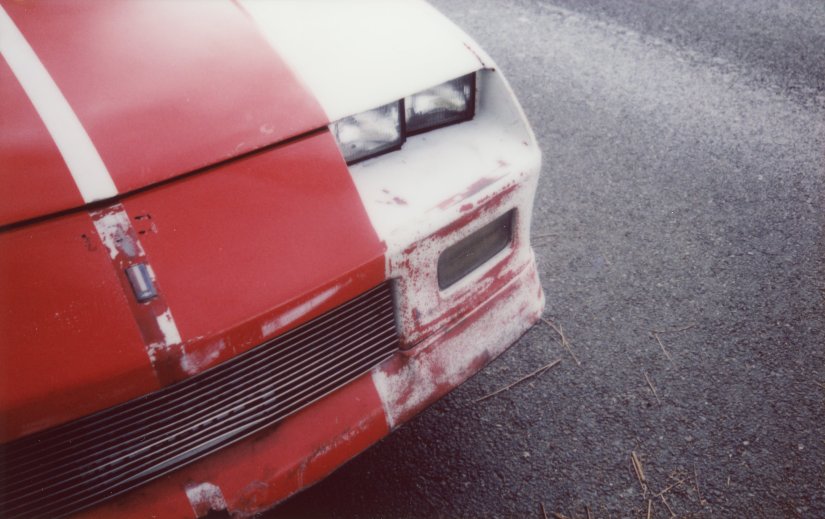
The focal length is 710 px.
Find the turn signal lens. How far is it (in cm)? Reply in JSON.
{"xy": [474, 249], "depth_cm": 137.2}
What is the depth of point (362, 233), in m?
1.199
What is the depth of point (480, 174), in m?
1.325
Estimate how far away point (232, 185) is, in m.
1.162
